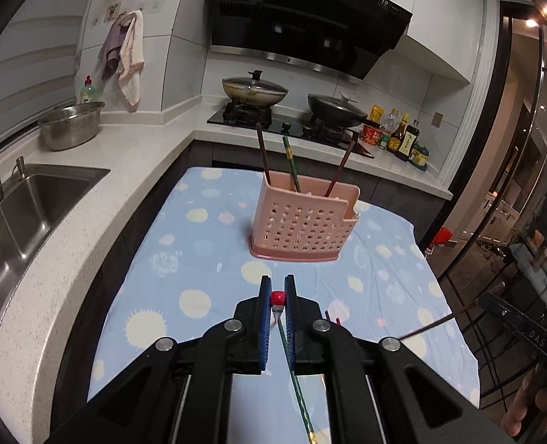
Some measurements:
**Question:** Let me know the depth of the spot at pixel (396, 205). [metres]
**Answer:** 0.998 m

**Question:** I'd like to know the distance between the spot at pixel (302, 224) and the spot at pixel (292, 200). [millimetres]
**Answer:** 53 mm

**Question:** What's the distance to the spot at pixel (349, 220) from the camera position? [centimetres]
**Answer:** 38.5 cm

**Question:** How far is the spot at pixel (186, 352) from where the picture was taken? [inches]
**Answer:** 2.5 in

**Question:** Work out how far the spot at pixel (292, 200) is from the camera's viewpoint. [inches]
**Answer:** 13.3 in

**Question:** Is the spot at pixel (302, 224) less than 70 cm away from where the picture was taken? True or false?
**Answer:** True

